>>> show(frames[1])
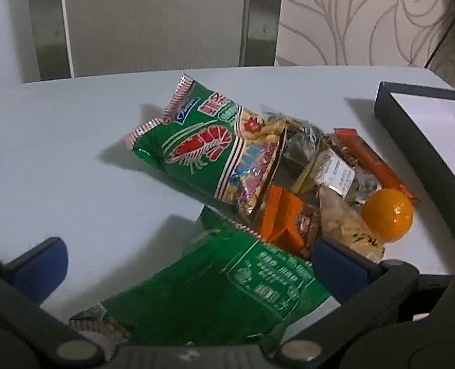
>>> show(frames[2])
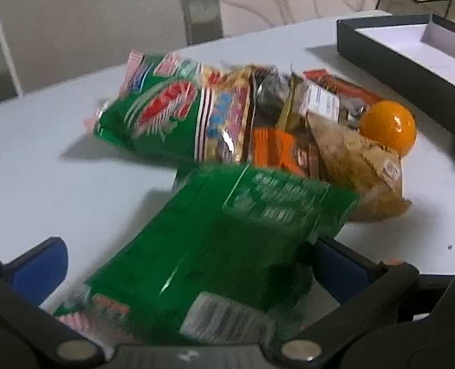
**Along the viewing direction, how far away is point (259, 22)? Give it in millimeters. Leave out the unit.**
652

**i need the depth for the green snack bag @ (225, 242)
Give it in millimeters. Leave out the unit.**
144

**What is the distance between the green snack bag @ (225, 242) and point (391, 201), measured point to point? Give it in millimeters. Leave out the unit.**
112

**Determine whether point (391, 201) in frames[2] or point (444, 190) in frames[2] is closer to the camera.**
point (391, 201) in frames[2]

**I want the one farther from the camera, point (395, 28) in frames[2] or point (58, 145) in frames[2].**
point (395, 28) in frames[2]

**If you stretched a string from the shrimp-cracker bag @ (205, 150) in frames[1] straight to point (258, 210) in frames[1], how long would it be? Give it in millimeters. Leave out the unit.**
61

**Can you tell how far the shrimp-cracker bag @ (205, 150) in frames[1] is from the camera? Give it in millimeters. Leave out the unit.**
293

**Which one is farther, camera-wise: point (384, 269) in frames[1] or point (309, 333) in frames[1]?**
point (384, 269) in frames[1]

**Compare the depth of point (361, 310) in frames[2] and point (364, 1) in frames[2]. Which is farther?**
point (364, 1) in frames[2]

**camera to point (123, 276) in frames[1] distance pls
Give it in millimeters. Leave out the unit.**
254

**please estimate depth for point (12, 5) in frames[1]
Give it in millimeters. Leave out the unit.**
489

